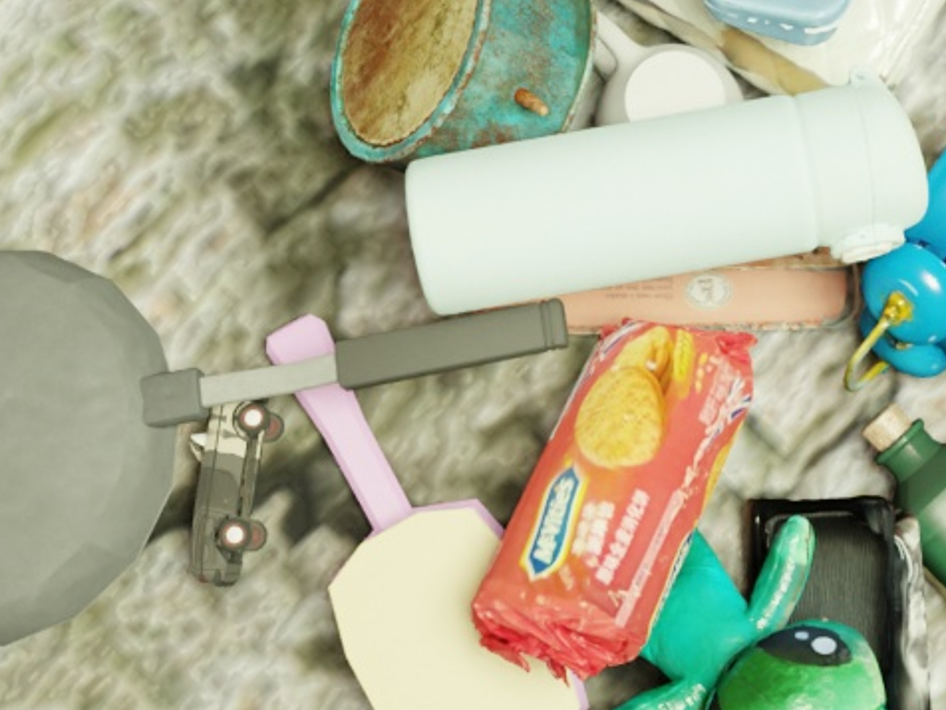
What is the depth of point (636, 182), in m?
0.713
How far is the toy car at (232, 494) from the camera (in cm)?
81.5
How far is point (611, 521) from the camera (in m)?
0.740
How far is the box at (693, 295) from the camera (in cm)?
83.3
